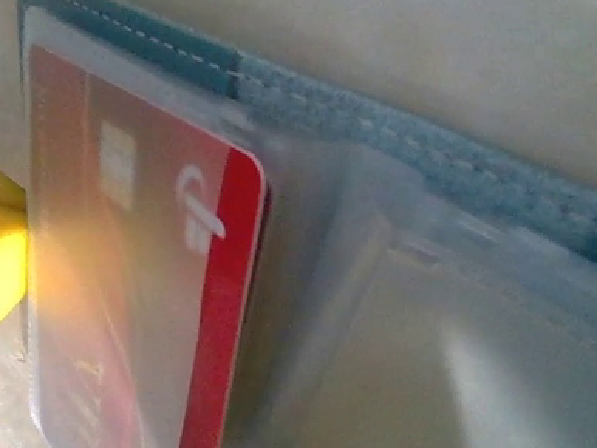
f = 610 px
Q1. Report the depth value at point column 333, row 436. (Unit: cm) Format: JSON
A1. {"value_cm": 8.4}

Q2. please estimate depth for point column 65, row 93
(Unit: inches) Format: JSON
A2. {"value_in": 4.0}

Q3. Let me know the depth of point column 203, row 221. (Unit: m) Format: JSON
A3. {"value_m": 0.082}

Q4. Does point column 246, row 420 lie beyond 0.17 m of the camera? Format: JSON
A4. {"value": false}

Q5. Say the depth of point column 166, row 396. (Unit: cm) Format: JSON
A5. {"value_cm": 9.7}

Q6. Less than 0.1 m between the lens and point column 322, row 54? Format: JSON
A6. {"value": true}

